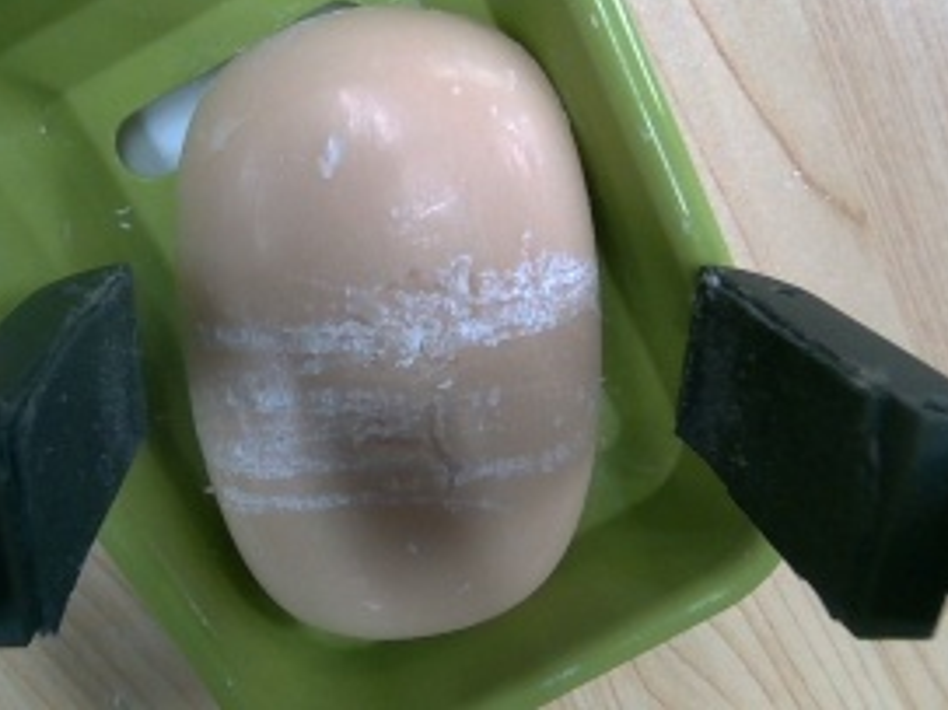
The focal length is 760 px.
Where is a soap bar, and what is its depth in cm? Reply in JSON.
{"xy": [390, 264], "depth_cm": 8.1}
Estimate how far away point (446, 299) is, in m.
0.08
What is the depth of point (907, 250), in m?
0.14
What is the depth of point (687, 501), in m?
0.13
